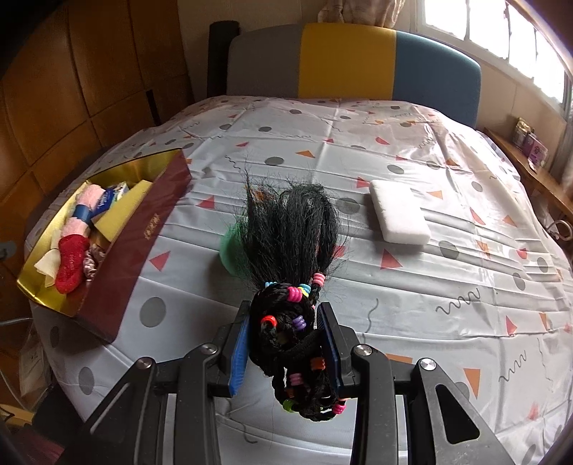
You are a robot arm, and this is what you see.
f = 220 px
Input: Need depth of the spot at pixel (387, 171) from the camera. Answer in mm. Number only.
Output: 311
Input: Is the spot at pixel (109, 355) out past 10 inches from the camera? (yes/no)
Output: No
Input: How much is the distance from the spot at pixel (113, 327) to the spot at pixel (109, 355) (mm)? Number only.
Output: 29
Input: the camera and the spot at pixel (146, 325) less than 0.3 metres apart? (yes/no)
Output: Yes
